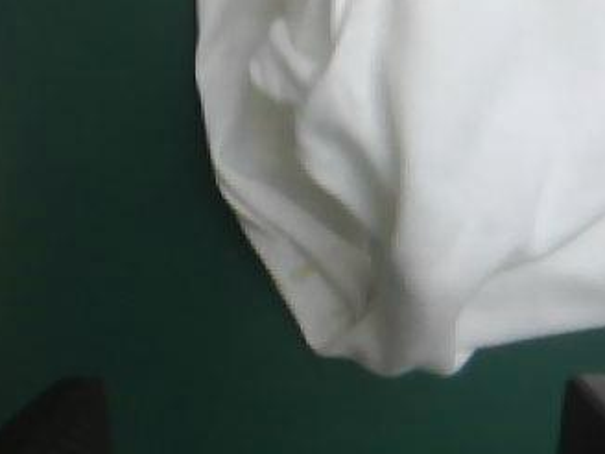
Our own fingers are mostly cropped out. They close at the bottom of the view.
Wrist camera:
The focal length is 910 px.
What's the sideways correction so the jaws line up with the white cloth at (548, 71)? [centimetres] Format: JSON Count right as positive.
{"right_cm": 4.2}

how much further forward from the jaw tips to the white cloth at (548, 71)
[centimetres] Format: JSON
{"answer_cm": 7.8}

